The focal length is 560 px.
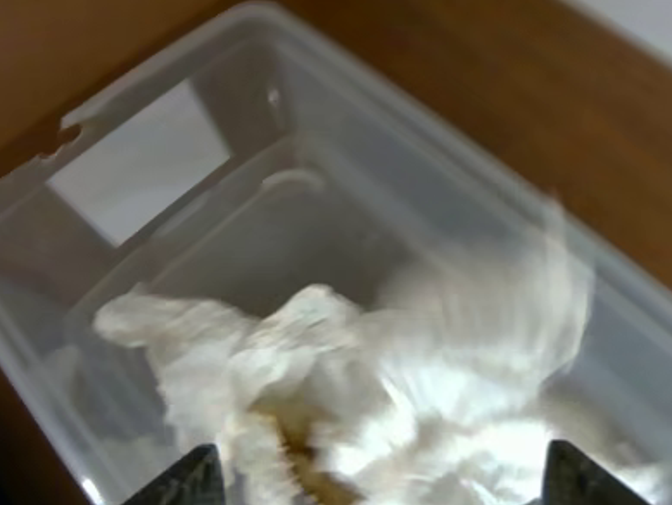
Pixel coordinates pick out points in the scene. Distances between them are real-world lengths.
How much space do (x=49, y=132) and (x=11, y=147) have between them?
0.03 m

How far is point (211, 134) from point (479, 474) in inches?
8.92

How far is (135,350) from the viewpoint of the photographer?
12.36 inches

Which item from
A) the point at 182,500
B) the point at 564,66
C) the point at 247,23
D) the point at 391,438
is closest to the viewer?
the point at 182,500

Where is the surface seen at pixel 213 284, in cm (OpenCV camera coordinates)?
(-7.2, 1.9, 34.4)

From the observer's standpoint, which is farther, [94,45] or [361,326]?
[94,45]

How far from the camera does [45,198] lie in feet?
0.92

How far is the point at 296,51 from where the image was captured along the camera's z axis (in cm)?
29.3

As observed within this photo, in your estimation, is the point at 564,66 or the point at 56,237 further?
the point at 564,66

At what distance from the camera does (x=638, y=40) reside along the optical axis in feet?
1.23

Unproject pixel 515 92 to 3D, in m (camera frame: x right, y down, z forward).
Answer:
(0.124, -0.110, 0.380)

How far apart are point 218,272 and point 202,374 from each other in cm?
9.1

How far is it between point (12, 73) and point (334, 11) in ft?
0.75

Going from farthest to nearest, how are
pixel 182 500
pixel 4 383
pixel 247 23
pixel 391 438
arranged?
pixel 4 383 > pixel 247 23 > pixel 391 438 > pixel 182 500

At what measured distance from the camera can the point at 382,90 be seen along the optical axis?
0.27 metres

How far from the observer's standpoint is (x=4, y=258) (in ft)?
0.89

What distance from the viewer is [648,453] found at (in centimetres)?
24.8

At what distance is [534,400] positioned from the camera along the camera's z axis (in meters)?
0.26

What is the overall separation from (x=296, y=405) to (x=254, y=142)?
6.49 inches

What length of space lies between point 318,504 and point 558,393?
12.8 centimetres

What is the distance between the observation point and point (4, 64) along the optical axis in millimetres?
392

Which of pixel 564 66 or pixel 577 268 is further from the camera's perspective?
pixel 564 66

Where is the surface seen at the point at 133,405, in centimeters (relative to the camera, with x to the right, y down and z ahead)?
(-10.7, 8.2, 30.6)
